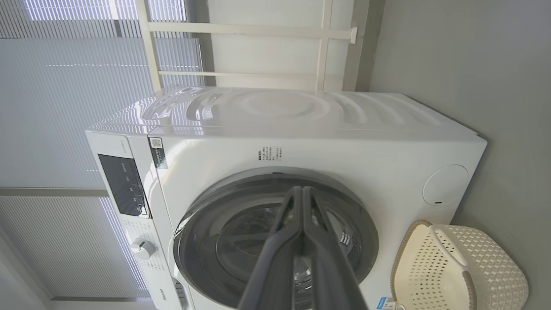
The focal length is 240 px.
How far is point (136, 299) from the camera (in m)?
1.817
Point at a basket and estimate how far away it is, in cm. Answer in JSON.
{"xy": [492, 278], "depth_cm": 38.8}
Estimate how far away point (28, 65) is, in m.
1.091
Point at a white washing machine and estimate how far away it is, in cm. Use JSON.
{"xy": [325, 140], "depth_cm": 45.5}
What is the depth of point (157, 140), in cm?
44.1
